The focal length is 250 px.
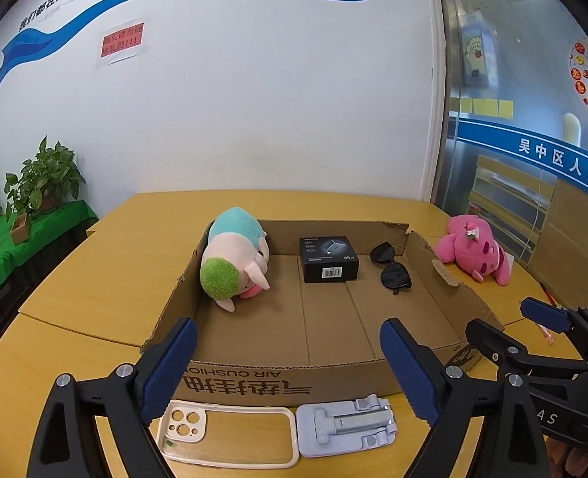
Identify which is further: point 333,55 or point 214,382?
point 333,55

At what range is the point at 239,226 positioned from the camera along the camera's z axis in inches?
15.34

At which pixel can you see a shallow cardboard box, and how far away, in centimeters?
(276, 383), 20.3 centimeters

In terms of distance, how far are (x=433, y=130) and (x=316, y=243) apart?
88.5 cm

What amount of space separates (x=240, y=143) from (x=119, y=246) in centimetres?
59.7

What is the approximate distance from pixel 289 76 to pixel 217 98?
0.29m

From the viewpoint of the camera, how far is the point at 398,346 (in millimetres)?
90

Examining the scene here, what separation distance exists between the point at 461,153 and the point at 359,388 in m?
1.10

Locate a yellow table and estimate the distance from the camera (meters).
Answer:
[92,295], 0.350 meters

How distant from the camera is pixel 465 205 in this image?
0.89 metres

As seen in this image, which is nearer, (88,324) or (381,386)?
(381,386)

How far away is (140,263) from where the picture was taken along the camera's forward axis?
0.46 metres

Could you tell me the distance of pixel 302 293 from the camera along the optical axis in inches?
16.36

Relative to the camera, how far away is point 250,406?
224mm

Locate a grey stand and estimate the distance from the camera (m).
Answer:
(344, 427), 0.191 m

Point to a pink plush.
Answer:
(474, 253)

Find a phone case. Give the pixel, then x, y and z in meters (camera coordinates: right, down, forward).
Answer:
[228,435], at (-0.068, 0.207, 0.192)

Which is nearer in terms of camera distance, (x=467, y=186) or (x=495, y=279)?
(x=495, y=279)

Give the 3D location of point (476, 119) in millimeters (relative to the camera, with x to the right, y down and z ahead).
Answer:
(772, -516, 733)

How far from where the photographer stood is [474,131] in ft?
2.50

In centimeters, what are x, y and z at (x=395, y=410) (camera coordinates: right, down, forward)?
(12.4, 20.3, 22.4)

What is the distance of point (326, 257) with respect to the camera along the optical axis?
1.443 feet

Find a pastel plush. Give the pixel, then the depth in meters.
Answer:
[234, 261], 0.334 meters
